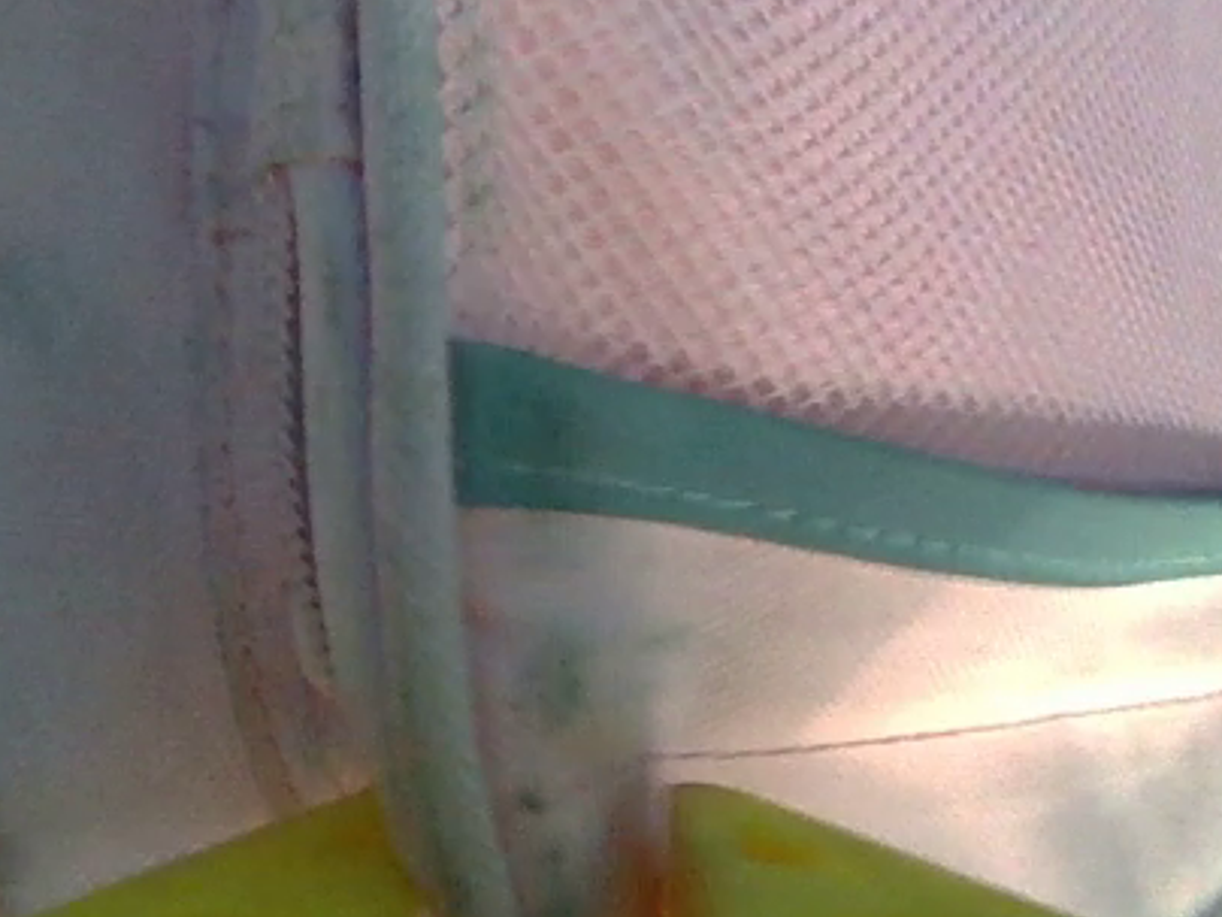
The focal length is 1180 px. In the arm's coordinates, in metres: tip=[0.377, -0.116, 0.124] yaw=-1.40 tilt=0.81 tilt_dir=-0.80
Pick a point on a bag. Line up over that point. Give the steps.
Bag: at (518, 258)
Going straight down, the gripper lands at: (557, 848)
Gap right in the image ~ -0.004 m
Gap up in the image ~ 0.046 m
Image right, in the arm's axes = (cos(yaw), sin(yaw)) = (cos(-1.40), sin(-1.40)) = (0.170, -0.985)
Image up, in the arm's axes = (-sin(yaw), cos(yaw)) = (0.985, 0.170)
Move = gap right * image right + gap up * image up = -0.004 * (0.170, -0.985) + 0.046 * (0.985, 0.170) = (0.045, 0.012) m
Target = tip + move = (0.377, -0.116) + (0.045, 0.012) = (0.422, -0.104) m
Distance to move = sqrt(0.045**2 + 0.012**2) = 0.047 m
Already lined up (within 0.02 m)? 0.047 >= 0.02, so no
